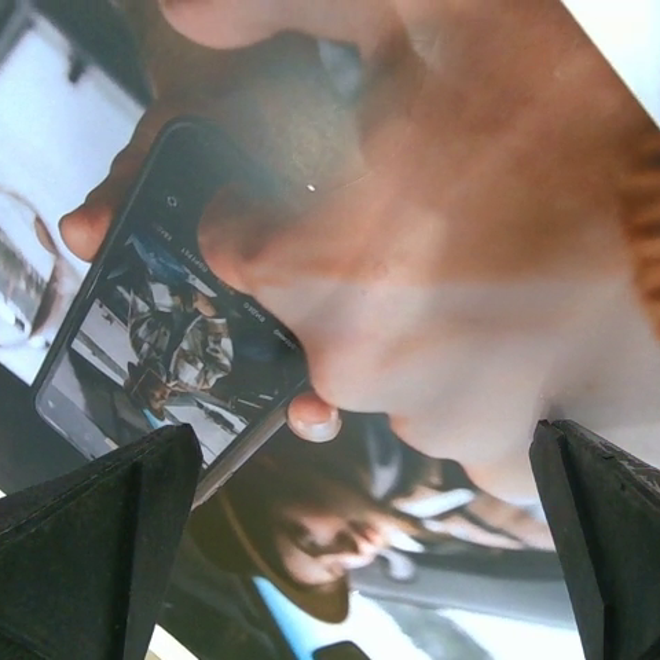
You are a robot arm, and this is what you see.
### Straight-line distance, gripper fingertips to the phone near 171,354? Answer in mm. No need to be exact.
Approx. 70 mm.

